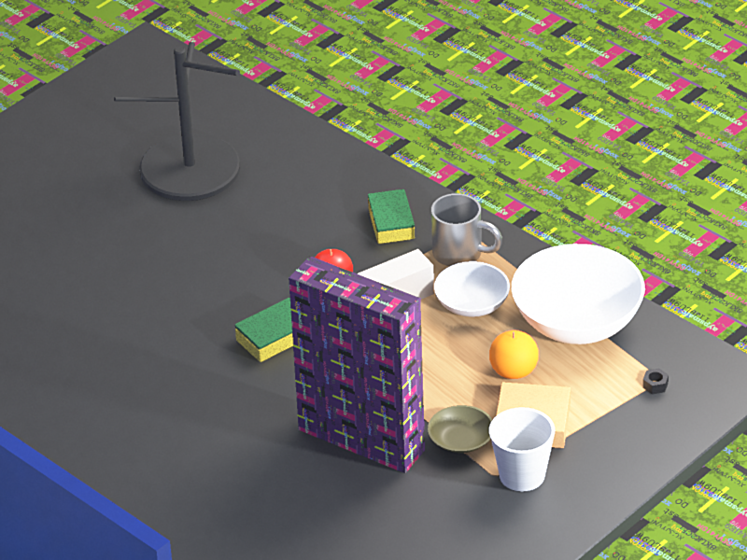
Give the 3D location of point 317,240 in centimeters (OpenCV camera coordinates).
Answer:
(-8.3, -5.9, 472.0)

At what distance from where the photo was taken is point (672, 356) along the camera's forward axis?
14.776ft

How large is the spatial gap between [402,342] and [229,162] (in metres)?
0.748

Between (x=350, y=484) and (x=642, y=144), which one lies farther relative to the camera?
(x=642, y=144)

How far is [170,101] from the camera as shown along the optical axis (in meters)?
4.753

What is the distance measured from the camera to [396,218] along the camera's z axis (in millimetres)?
4708

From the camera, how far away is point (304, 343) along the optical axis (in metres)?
4.293

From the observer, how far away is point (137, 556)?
3.473 meters

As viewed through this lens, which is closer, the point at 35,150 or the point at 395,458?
the point at 395,458

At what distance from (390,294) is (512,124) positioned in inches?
88.01

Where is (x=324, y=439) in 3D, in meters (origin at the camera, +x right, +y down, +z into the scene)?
(-0.067, 0.219, 4.393)

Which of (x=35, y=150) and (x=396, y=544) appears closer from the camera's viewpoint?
(x=396, y=544)

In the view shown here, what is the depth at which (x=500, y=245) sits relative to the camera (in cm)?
463.7

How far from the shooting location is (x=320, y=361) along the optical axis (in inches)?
169.22

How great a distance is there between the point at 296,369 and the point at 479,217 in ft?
1.457

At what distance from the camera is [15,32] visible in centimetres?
668.5

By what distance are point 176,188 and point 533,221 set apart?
1.491 m
